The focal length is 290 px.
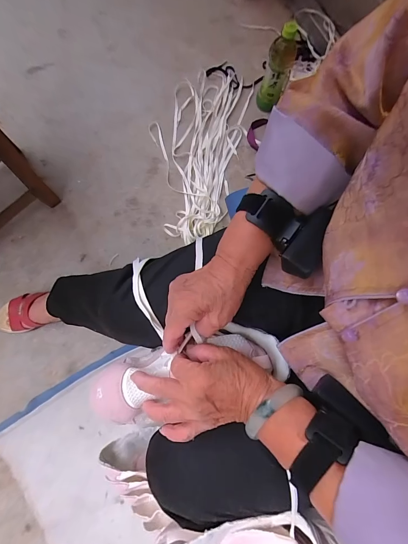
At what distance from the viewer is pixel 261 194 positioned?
283mm

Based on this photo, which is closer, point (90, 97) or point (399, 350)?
point (399, 350)

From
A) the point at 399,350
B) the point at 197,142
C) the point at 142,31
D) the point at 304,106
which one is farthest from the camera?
the point at 142,31

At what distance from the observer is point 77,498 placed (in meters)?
0.606

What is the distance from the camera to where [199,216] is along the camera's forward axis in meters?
0.772

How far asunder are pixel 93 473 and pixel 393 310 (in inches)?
27.54

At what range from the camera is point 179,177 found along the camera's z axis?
0.827 meters

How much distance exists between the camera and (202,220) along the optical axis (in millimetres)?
760

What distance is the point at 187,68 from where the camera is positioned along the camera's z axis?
3.310 ft

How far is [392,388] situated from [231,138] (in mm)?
826

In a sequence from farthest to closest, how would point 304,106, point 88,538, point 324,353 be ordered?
point 88,538
point 324,353
point 304,106

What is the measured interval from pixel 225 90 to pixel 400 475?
101.7 cm

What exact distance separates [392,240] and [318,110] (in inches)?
5.08

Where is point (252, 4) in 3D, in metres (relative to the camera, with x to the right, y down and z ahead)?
(0.173, -0.942, 1.037)

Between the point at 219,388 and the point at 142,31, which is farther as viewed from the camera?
the point at 142,31

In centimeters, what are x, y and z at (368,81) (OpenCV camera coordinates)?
(12.9, -14.9, 22.9)

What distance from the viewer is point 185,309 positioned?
0.920ft

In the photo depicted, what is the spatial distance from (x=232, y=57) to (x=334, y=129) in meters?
0.937

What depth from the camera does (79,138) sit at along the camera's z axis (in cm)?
84.1

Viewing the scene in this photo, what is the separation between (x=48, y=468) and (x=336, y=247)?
2.428 ft

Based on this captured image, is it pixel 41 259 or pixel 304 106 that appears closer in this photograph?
pixel 304 106

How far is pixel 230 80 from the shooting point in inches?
36.78

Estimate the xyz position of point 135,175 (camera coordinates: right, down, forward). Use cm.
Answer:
(-20.0, -27.9, 83.7)
